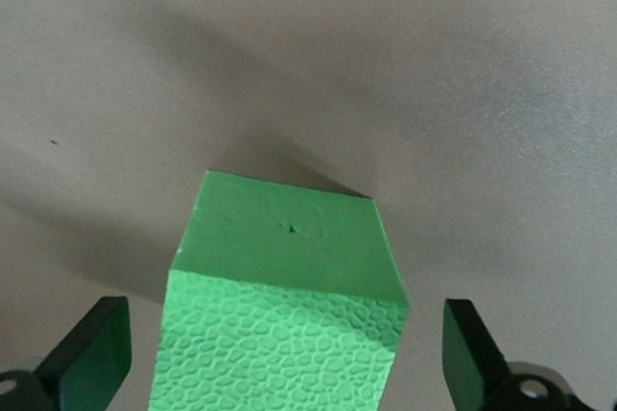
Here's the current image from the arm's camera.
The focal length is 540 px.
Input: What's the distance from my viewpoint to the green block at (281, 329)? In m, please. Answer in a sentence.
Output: The green block at (281, 329) sits 0.14 m from the camera.
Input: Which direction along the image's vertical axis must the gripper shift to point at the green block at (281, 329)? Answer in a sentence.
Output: Per the wrist feed, pointing the jaws at the green block at (281, 329) needs a move up.
